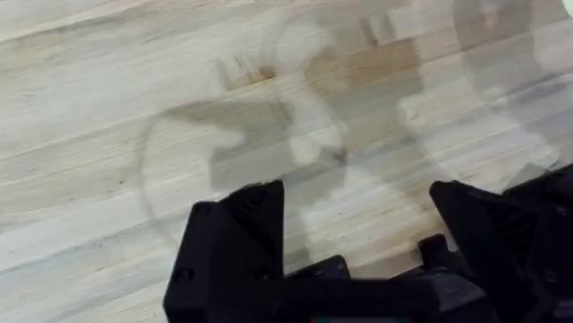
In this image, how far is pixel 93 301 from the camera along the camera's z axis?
18.13 inches

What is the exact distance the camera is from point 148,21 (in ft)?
1.433

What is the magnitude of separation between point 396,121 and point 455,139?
10.9cm

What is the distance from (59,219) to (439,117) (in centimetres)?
57.9

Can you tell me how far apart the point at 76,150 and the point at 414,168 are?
497 millimetres

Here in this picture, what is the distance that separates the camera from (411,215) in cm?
53.2

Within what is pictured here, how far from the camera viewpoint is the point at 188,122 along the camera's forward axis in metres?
0.458

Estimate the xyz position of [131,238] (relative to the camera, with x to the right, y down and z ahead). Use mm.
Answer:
(-216, 104, 461)

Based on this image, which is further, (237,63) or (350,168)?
(350,168)

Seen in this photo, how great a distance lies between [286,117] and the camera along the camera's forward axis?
1.576 ft

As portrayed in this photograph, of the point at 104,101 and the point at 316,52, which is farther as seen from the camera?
the point at 316,52

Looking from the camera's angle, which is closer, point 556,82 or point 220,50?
point 220,50

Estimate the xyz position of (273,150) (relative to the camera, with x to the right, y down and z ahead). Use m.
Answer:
(-0.015, -0.021, 0.482)

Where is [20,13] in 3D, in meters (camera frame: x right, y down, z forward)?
(-0.333, -0.190, 0.411)

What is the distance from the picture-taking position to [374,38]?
0.491m

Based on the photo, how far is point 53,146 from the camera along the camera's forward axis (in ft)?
1.418

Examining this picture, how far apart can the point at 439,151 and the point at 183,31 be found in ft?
1.403

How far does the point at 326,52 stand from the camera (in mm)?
481

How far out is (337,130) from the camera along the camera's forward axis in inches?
19.53

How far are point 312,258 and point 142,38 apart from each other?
40.0 cm

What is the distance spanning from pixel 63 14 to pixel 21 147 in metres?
0.180
